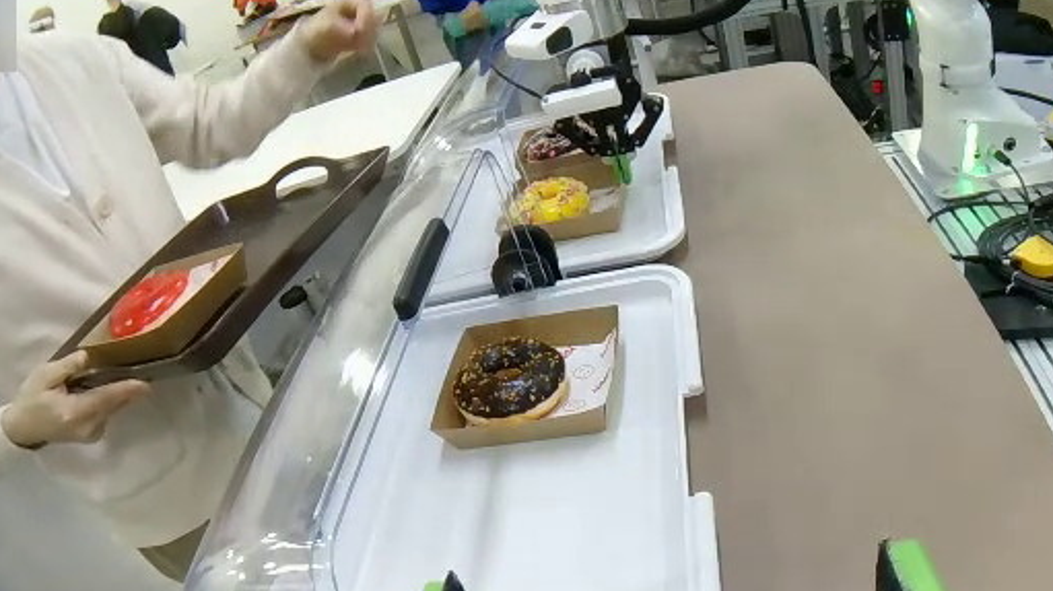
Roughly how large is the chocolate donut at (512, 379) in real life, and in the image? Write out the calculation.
Actual size ~ 9.4 cm
Opposite edges: (453, 383), (566, 377)
Apparent size = sqrt((566 - 453)**2 + (383 - 377)**2) = 113 px
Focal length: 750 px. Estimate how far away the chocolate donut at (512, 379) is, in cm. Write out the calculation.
Depth = focal length * actual size / apparent size = 750 * 9.4 / 113 = 62.4 cm
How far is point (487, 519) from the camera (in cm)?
51.6
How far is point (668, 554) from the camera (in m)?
0.458
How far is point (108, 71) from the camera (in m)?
0.623
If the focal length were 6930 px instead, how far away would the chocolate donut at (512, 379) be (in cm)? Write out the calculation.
Depth = focal length * actual size / apparent size = 6930 * 9.4 / 113 = 576.5 cm
